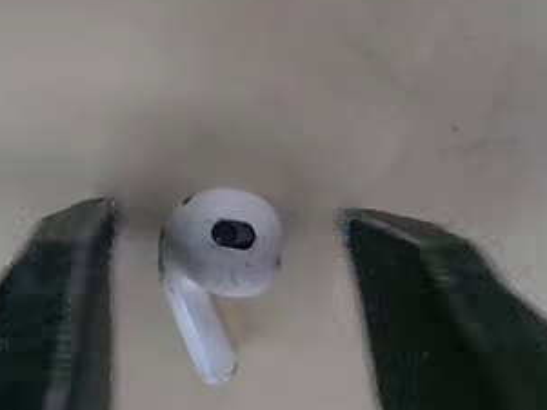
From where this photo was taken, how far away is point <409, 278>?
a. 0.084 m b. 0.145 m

a.

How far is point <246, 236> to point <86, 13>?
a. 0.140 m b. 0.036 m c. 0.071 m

b.

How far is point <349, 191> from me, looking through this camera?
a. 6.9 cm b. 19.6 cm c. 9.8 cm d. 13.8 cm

c.

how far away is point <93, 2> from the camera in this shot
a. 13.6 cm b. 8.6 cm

b.

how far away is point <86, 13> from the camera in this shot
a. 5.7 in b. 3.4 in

b.

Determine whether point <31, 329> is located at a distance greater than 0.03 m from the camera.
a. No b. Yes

b.

